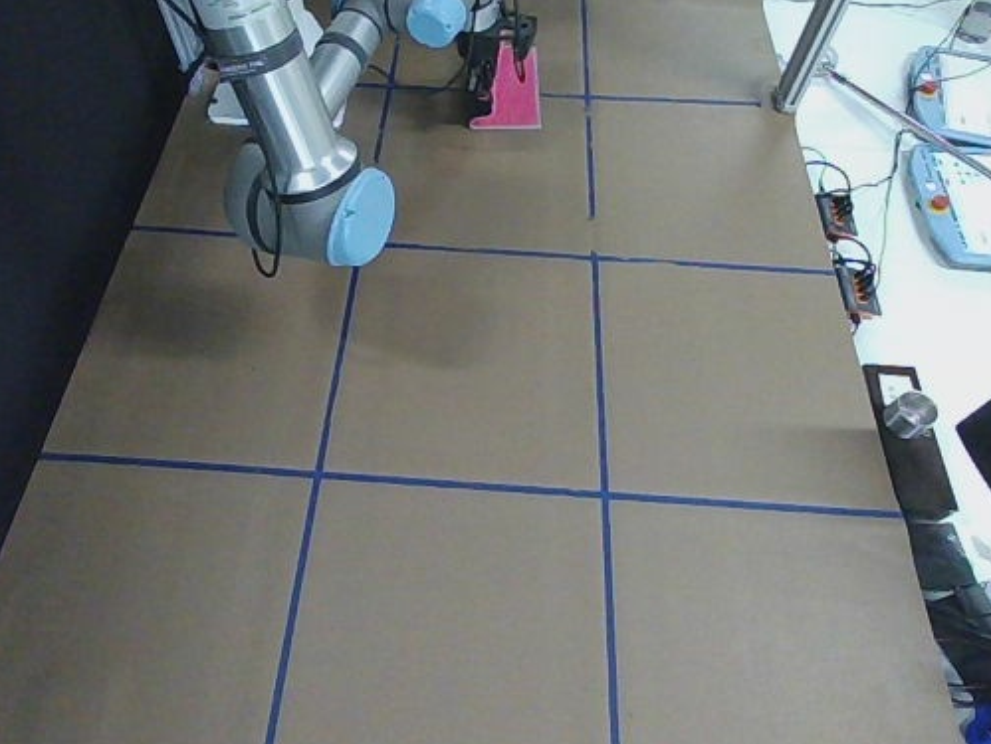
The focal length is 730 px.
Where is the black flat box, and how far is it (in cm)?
(920, 475), 106.2 cm
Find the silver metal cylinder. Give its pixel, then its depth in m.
(908, 415), 1.089 m
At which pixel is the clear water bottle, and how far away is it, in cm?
(986, 20), 164.5 cm
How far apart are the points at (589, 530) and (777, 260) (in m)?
0.575
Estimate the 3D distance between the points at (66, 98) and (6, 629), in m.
0.784
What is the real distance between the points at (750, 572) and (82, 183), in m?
1.212
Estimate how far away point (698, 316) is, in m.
1.177
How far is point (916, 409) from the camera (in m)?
1.091
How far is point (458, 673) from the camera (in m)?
0.886
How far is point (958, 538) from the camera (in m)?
1.047
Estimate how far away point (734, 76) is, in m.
1.508
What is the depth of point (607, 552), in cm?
96.4
